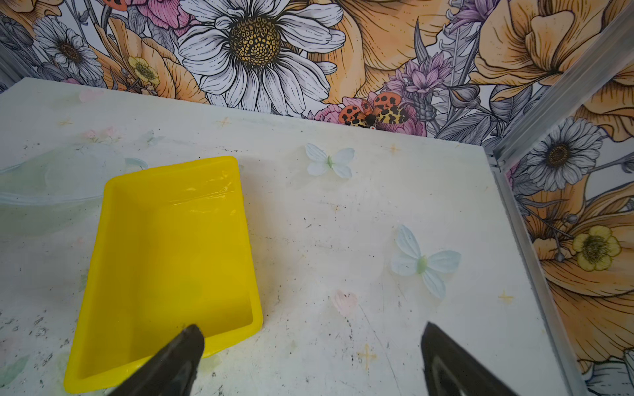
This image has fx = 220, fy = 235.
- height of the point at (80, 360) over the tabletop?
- It's 76 mm up.
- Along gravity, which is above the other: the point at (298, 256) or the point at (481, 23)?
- It's the point at (481, 23).
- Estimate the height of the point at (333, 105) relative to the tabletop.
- It's 25 mm up.
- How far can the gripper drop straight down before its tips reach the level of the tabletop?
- The drop is 228 mm.
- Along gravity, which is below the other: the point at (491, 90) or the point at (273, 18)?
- The point at (491, 90) is lower.
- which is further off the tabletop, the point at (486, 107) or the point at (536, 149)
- It's the point at (486, 107).
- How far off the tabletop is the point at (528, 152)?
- Its height is 16 mm.
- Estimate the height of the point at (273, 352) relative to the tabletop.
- Its height is 0 mm.
